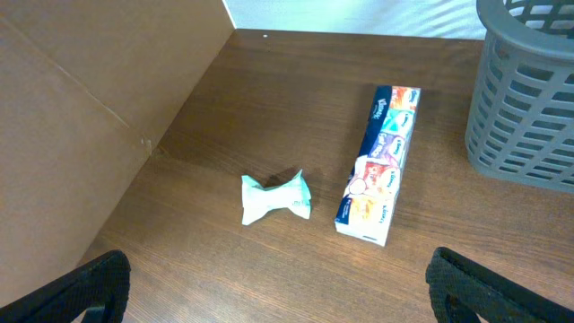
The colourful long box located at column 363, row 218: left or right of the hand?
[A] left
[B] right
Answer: B
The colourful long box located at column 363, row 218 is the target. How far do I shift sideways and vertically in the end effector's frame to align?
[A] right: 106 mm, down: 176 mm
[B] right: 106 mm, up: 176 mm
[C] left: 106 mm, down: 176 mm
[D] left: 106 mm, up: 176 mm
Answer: A
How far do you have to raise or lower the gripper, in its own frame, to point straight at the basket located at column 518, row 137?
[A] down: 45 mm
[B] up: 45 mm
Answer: A
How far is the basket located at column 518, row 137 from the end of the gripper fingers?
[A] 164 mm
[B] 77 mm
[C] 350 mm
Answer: C
